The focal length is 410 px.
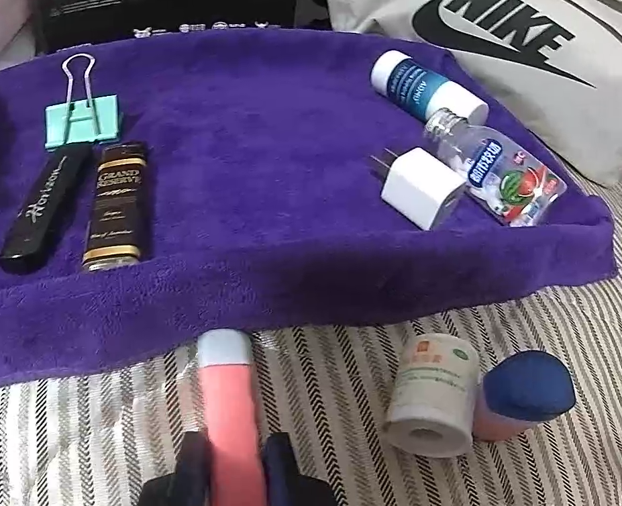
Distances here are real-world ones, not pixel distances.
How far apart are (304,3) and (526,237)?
0.322 meters

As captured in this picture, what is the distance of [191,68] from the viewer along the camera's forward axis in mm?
250

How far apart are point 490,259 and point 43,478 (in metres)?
0.179

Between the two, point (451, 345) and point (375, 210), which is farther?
point (375, 210)

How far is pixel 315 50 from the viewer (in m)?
0.273

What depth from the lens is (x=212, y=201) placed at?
178 mm

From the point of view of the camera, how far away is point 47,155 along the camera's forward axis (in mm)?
188

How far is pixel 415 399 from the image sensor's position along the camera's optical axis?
11.3 cm

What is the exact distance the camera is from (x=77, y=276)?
104 millimetres

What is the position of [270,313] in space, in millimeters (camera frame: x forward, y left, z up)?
(133, 13, -20)

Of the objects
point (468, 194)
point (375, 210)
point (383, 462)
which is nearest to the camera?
point (383, 462)

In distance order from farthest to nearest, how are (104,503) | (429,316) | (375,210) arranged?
(375,210) > (429,316) > (104,503)

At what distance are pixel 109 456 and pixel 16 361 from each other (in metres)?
0.045

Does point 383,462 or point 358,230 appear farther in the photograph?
point 358,230

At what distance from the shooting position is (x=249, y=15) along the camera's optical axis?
12.10 inches

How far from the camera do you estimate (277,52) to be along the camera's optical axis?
266mm

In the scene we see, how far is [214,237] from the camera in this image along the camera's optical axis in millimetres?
165

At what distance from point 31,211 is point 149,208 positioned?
0.053m

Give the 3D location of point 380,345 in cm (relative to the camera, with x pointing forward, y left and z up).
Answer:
(15.0, -2.7, -3.4)

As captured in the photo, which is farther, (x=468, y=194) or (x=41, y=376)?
(x=468, y=194)

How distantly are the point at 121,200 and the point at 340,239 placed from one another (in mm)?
93

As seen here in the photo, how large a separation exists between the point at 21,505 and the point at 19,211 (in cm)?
12.2

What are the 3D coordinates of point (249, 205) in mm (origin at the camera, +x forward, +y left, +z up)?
(181, 26, 21)
